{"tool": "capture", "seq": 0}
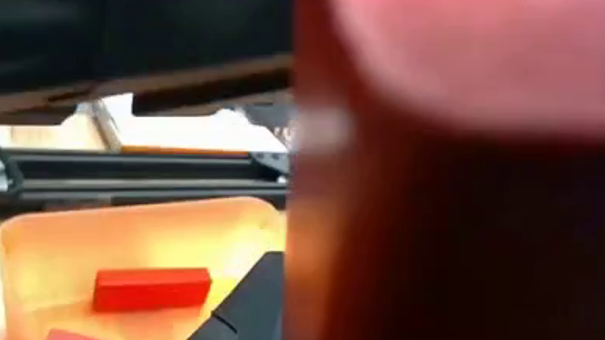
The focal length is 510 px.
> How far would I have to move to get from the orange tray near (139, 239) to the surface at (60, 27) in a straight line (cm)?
about 27.8 cm
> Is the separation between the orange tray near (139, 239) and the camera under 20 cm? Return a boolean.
false
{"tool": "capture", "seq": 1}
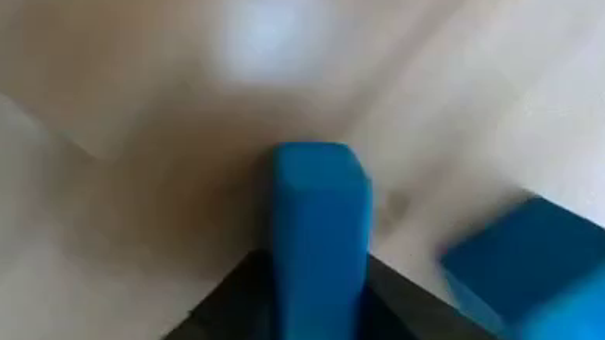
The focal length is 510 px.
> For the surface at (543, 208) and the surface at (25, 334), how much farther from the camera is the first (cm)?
about 2.1 cm
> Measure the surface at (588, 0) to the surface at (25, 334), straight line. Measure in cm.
about 13.8 cm
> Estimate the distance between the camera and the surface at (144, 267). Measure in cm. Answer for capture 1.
about 10.0 cm
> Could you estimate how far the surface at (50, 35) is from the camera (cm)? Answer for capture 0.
about 6.8 cm
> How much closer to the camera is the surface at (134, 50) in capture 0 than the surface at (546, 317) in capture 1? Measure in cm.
3.2 cm
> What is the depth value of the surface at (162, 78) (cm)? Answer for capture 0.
about 6.8 cm
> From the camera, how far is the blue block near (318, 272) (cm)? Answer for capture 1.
about 8.0 cm
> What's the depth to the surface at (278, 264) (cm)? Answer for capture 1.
about 8.2 cm
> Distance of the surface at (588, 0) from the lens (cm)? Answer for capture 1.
about 11.6 cm
